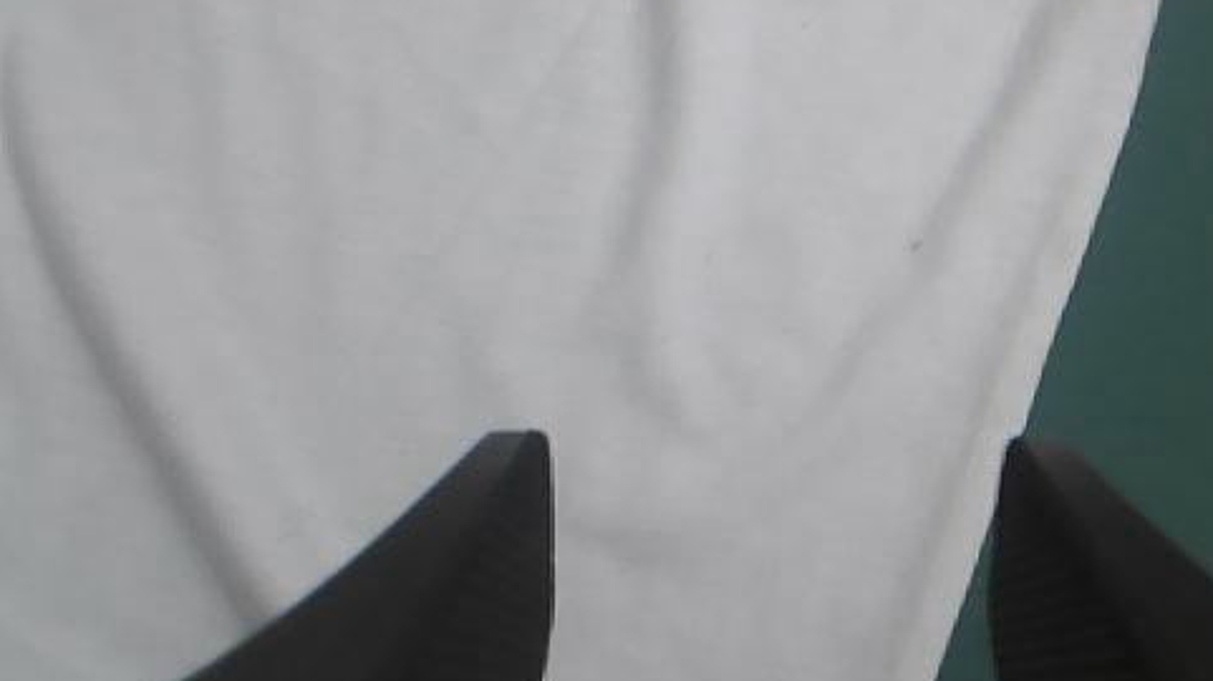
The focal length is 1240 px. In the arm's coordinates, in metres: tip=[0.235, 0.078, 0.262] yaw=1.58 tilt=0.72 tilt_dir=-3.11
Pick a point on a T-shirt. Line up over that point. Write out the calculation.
T-shirt: at (586, 104)
Going straight down, the gripper lands at: (771, 606)
Error right in the image ~ -0.051 m
Error up in the image ~ 0.126 m
Image right, in the arm's axes = (cos(yaw), sin(yaw)) = (cos(1.58), sin(1.58)) = (-0.009, 1.000)
Image up, in the arm's axes = (-sin(yaw), cos(yaw)) = (-1.000, -0.009)
Move = error right * image right + error up * image up = -0.051 * (-0.009, 1.000) + 0.126 * (-1.000, -0.009) = (-0.126, -0.052) m
New position = tip + move = (0.235, 0.078) + (-0.126, -0.052) = (0.109, 0.026) m
Length of the move = sqrt((-0.126)**2 + (-0.052)**2) = 0.136 m
Lined up to begin with (within 0.02 m)? 0.136 >= 0.02, so no
